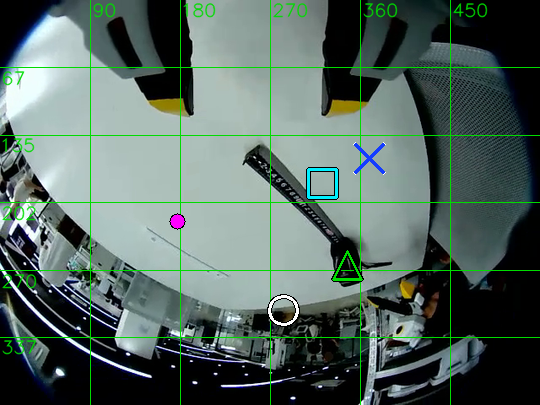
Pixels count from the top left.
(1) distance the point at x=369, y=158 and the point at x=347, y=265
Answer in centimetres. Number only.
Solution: 20.2
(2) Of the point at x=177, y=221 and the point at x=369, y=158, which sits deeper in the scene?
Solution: point at x=177, y=221
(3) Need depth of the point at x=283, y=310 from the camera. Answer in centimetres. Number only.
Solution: 387.4
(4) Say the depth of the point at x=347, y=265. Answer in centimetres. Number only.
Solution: 29.4
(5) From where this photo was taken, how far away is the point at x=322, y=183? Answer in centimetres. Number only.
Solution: 24.2
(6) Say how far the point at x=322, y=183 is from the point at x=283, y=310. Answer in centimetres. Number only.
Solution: 466.7
